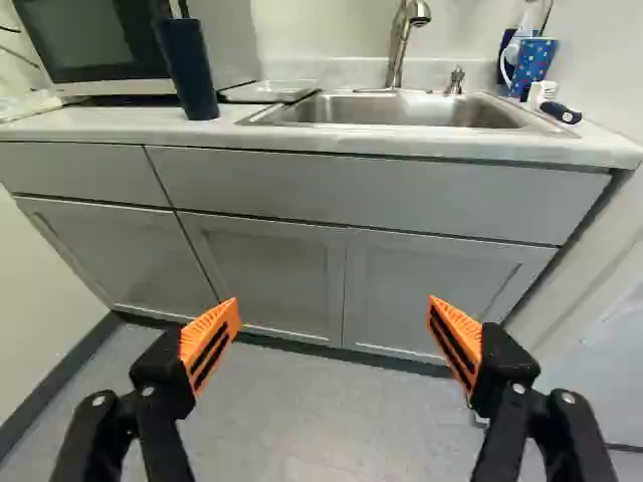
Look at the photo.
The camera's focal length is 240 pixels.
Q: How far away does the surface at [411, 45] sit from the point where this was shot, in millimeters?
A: 745 millimeters
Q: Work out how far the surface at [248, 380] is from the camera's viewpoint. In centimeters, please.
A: 79.4 centimeters
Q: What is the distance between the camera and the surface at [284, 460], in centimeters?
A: 63.8 centimeters
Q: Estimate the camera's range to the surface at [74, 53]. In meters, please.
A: 0.556 meters
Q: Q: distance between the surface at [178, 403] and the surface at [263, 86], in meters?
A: 0.980 meters
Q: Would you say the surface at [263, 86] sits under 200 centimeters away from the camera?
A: Yep
